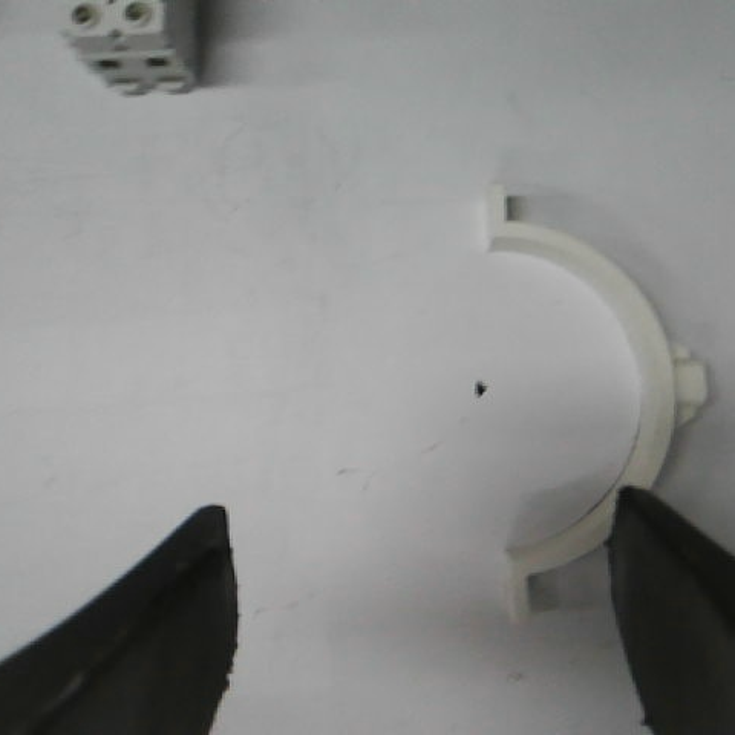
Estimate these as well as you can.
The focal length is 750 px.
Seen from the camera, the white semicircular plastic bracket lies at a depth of 275 mm.
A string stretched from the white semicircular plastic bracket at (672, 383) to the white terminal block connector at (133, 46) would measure 227 mm.
